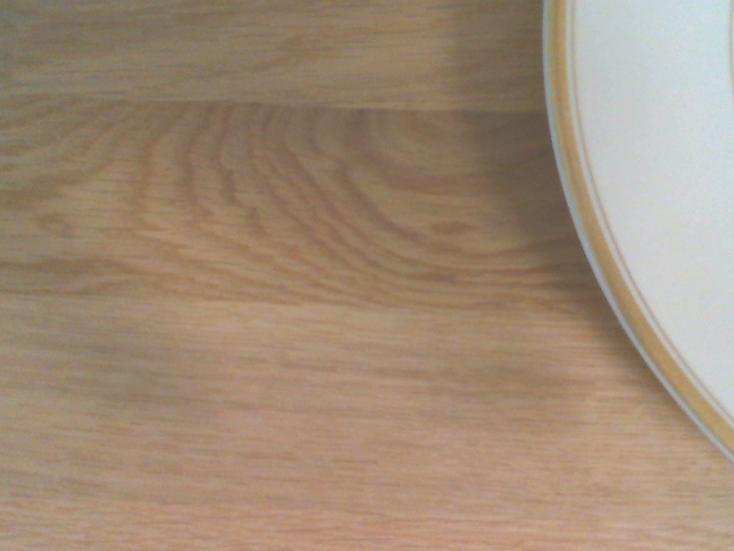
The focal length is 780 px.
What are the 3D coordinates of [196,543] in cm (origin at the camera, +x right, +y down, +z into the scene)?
(-4.1, 6.4, 18.9)

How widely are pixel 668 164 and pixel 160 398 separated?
13.1 cm

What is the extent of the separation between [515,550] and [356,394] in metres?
0.052

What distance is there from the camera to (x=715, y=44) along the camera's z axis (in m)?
0.181

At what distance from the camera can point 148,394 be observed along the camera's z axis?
0.190 metres

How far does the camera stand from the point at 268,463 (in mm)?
189

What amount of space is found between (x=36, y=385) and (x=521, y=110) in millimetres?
135

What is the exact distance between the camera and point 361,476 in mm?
188

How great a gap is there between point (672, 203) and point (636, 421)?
2.04 inches

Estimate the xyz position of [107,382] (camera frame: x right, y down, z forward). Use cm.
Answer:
(-6.3, 2.6, 19.1)

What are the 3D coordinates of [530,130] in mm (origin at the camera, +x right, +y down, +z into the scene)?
(39, -35, 188)

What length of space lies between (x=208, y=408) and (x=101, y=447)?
2.7 cm

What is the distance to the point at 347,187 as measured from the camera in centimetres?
18.9

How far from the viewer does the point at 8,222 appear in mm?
193

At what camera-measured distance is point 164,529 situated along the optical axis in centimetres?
19.0

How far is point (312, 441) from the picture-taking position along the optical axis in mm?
188

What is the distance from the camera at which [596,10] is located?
0.178 metres

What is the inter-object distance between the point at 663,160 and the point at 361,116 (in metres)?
0.071
